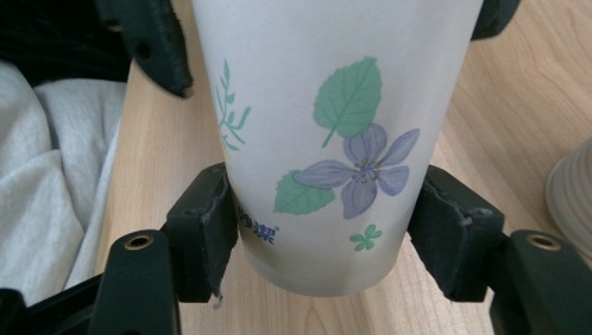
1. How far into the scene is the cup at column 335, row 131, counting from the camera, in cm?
That's 5.7 centimeters.
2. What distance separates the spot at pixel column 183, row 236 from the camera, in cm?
About 6.8 centimeters from the camera.
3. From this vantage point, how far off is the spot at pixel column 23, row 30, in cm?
25.0 centimeters or so.
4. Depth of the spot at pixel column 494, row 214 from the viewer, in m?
Estimated at 0.068 meters.
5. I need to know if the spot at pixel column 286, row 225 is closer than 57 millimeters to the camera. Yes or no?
No
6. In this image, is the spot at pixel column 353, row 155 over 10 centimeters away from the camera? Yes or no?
No
